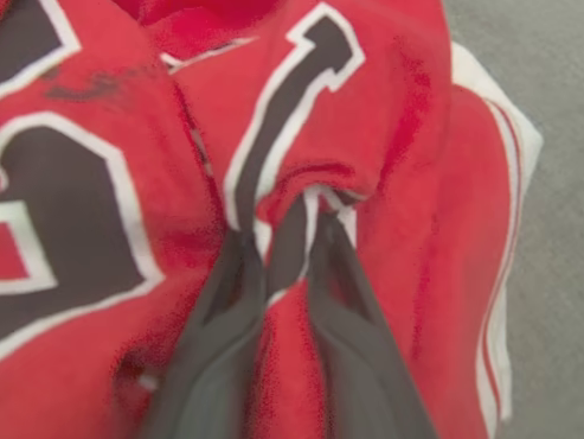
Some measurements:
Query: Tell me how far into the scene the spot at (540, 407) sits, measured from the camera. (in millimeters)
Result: About 182 millimeters.
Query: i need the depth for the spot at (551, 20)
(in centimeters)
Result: About 36.3 centimeters.
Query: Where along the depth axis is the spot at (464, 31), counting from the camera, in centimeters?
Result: About 30.3 centimeters.
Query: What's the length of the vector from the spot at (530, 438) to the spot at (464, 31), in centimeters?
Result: About 21.2 centimeters.
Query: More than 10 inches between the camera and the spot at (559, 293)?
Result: No.
